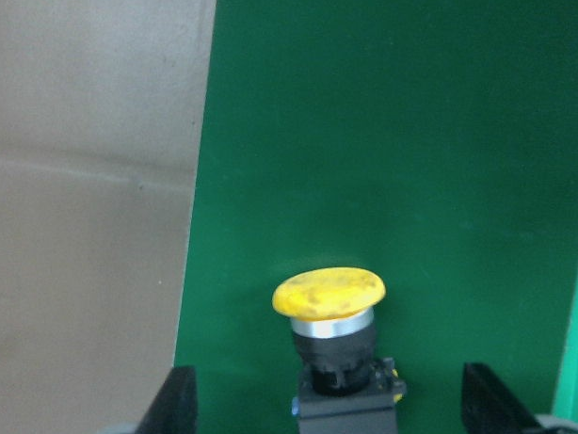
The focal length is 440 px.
How much distance separates the camera from pixel (x=402, y=344)?
(A) 330 millimeters
(B) 166 millimeters
Answer: B
What's the distance from my viewpoint to pixel (x=415, y=174)?
(A) 80 millimeters
(B) 161 millimeters
Answer: B
How far is pixel (x=227, y=57) from me, looking through this camera?
(A) 159 millimeters
(B) 99 millimeters
(C) 257 millimeters
Answer: A
